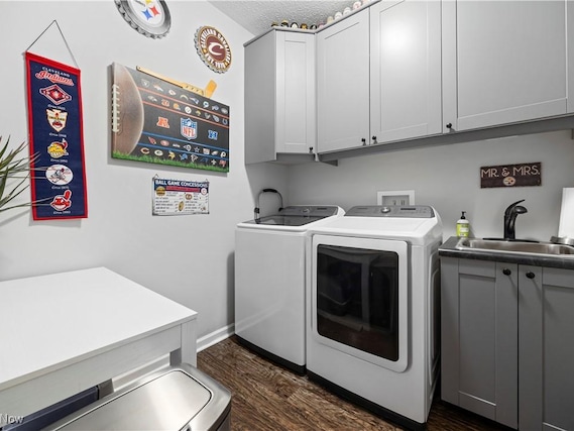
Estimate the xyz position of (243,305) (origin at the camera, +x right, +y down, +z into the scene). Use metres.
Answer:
(-0.34, 0.71, 2.04)

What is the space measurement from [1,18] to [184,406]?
1.88 meters

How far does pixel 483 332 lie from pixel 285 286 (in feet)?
3.65

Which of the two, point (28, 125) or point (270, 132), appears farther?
point (270, 132)

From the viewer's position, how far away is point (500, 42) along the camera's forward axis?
1.37 meters

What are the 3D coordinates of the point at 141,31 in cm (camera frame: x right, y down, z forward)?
(-95, -121, 171)

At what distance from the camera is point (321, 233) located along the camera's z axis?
1616 millimetres

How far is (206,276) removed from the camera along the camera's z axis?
2121 millimetres

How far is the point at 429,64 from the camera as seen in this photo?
158cm

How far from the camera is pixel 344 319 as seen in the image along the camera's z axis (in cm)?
149

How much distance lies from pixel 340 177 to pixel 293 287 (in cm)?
120

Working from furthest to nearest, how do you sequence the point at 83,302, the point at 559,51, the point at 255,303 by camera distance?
the point at 255,303 > the point at 559,51 > the point at 83,302

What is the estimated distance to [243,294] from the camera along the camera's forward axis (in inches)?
80.2

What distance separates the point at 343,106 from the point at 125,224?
68.3 inches

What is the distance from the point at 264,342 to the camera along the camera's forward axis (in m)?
1.90

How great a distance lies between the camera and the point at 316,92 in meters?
2.13

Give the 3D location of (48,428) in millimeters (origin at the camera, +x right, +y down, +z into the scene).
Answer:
(-571, 511, 628)

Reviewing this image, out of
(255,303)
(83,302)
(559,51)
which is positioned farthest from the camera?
(255,303)

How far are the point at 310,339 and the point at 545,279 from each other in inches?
49.6

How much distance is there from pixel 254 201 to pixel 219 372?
1.42m

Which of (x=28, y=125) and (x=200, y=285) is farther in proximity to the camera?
(x=200, y=285)

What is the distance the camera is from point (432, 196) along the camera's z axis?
1956mm

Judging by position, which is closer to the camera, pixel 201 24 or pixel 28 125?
pixel 28 125
